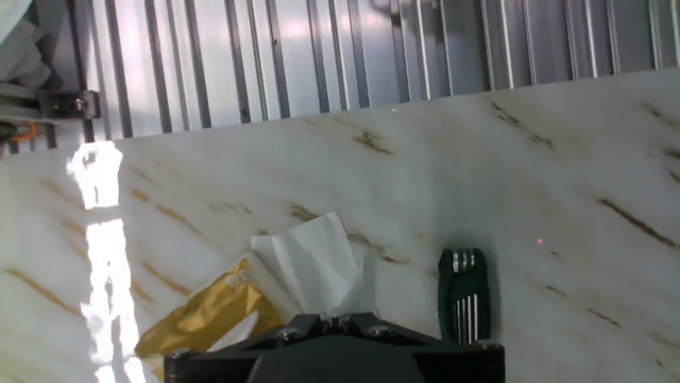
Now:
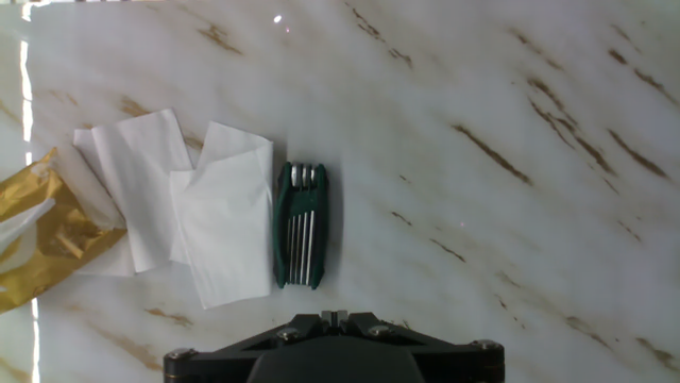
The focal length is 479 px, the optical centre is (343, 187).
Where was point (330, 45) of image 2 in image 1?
[474, 138]
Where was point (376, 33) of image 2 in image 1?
[516, 122]
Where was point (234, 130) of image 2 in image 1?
[392, 224]
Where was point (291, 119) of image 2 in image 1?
[443, 209]
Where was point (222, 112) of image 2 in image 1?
[380, 208]
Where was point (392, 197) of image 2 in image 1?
[545, 272]
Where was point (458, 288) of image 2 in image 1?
[615, 351]
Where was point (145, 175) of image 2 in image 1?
[317, 272]
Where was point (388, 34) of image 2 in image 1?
[527, 122]
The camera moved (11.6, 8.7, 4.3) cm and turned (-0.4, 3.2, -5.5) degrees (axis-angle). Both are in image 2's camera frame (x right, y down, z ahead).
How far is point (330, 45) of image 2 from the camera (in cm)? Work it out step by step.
Match in image 1: (474, 138)
Lens distortion: small
Corrected for the turn = (474, 138) rotated by (0.4, -3.2, 5.5) degrees = (450, 147)
Parallax in x = 450 - 330 = 120 px
Pixels from centre = 450 - 343 = 107 px
Depth = (focal length · move right - pixels from centre · move ahead) / parallax = (479 · 11.6 - 107 · 4.3) / 120 = (5556.4 - 460.1) / 120 = 5096.3 / 120 = 42.5 cm
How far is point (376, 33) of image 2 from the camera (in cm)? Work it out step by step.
Match in image 1: (516, 122)
Lens distortion: small
Corrected for the turn = (516, 122) rotated by (0.4, -3.2, 5.5) degrees = (492, 135)
Parallax in x = 492 - 376 = 116 px
Pixels from centre = 492 - 343 = 149 px
Depth = (focal length · move right - pixels from centre · move ahead) / parallax = (479 · 11.6 - 149 · 4.3) / 116 = (5556.4 - 640.7) / 116 = 4915.7 / 116 = 42.4 cm
